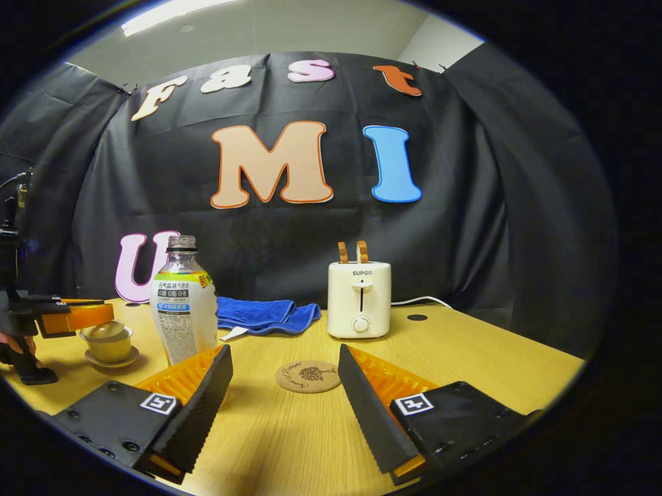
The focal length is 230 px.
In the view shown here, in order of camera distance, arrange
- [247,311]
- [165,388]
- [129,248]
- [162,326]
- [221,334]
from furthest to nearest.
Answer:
[129,248] → [247,311] → [221,334] → [162,326] → [165,388]

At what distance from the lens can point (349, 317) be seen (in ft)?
1.363

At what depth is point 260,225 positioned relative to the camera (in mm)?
637

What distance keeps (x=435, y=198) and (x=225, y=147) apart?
28.01 inches

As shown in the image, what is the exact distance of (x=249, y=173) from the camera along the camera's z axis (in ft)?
2.044

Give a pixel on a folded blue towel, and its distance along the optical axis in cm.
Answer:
(262, 313), 49.0 cm

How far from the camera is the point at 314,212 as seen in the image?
64.0cm

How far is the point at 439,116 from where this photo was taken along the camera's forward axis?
2.116 ft

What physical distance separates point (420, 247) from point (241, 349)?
0.562m

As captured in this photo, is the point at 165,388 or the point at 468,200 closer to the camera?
the point at 165,388

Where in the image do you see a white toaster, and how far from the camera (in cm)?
(359, 300), 41.4 cm

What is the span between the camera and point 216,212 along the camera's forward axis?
627mm

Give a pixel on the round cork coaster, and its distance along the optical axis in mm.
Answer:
(307,376), 263 mm

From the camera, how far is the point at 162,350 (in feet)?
0.866

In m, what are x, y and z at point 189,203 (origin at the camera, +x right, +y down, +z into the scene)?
(-0.467, -0.176, 0.618)

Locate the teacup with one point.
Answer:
(109, 342)

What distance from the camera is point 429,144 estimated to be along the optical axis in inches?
25.85

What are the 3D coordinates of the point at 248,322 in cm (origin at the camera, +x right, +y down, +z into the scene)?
(-18.1, 19.3, 44.8)

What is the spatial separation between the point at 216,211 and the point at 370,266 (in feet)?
1.690

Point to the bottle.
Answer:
(184, 310)

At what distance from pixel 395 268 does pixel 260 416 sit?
0.559 m

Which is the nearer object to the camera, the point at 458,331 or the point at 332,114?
the point at 458,331
